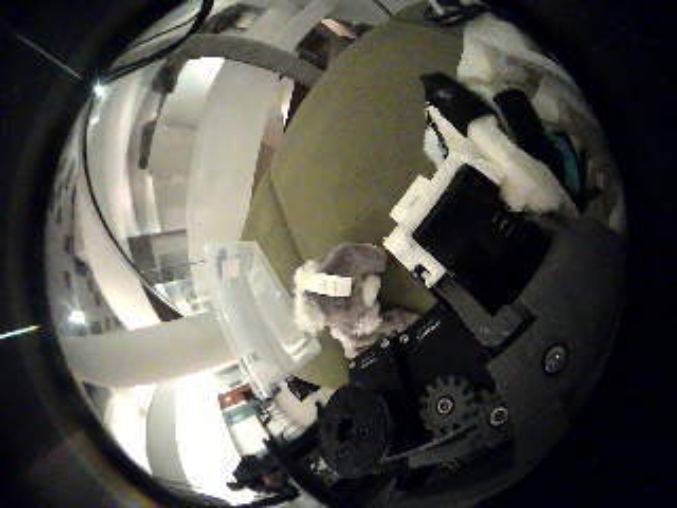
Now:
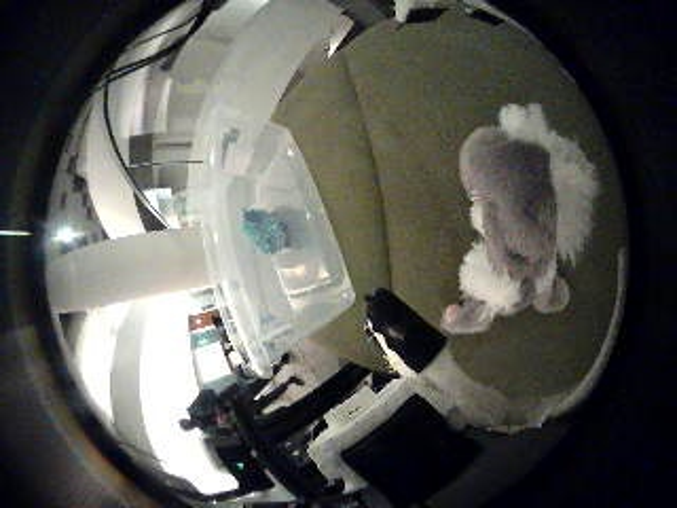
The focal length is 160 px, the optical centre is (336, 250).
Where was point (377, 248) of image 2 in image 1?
hidden
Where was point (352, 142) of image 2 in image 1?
[290, 253]
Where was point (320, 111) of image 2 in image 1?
[270, 229]
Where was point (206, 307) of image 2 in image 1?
[234, 384]
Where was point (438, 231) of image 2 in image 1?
hidden
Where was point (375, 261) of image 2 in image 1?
hidden
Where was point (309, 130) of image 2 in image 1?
[269, 242]
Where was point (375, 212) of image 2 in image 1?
hidden
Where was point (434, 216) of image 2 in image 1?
hidden
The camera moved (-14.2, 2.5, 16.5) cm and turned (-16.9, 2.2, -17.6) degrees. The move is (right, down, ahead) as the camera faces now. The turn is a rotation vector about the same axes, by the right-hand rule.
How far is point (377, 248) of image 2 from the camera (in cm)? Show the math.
In image 1: hidden, so can't triangulate
Depth ≈ 23.1 cm
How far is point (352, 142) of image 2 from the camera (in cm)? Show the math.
In image 1: (290, 253)
Lens distortion: too large to triangulate
Depth ≈ 22.9 cm
